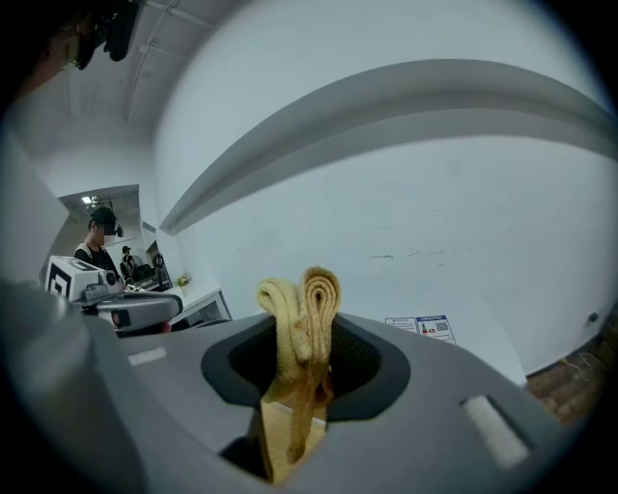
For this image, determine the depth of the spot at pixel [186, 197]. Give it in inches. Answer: I'd estimate 32.1 inches.
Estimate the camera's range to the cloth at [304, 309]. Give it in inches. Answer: About 3.2 inches.
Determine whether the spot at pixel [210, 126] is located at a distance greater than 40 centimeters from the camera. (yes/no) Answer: Yes.
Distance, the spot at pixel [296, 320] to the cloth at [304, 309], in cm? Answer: It comes to 0.9 centimeters.
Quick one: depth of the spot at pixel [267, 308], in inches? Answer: Its depth is about 3.7 inches.
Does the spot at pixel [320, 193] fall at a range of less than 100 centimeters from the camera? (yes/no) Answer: Yes.
